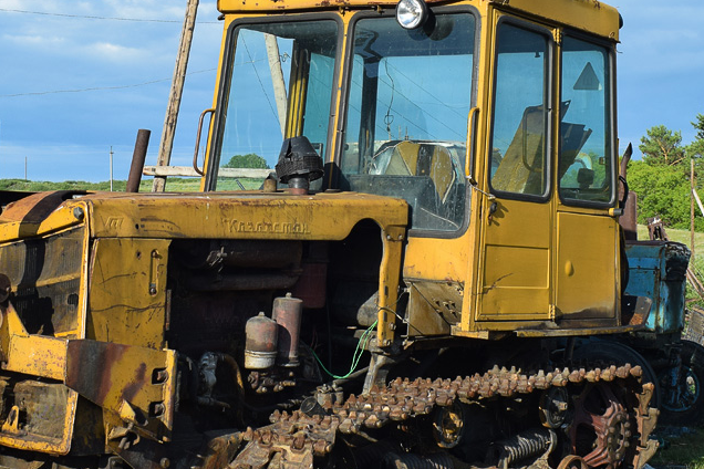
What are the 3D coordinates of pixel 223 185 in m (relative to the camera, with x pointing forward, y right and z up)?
(6.75, -0.81, 0.31)

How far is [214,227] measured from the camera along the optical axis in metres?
5.16

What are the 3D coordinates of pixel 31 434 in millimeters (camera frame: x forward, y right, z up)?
(4877, -1458, -909)

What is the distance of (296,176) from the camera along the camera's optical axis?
19.1 feet

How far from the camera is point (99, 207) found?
4.72 m

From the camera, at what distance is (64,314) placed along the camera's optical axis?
16.3ft

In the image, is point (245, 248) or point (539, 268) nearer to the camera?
point (245, 248)

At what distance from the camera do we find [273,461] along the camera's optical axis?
488 cm

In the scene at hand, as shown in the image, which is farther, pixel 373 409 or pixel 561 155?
pixel 561 155

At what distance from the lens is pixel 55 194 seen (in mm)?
5297

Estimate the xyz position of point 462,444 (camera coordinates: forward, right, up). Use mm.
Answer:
(6301, 631, -1206)

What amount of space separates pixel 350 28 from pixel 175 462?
2750 mm

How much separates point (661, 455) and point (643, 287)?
1530mm

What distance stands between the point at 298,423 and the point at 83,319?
3.76 feet

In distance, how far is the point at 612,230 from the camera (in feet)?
24.1

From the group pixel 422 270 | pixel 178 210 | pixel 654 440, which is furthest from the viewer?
pixel 654 440

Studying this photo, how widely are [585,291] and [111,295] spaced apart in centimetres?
344

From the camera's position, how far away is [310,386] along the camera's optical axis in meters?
5.74

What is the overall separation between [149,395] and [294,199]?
4.29 feet

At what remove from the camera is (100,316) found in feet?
15.4

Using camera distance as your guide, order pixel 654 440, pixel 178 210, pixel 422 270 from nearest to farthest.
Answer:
pixel 178 210
pixel 422 270
pixel 654 440

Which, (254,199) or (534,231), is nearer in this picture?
(254,199)

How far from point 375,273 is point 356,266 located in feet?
0.39
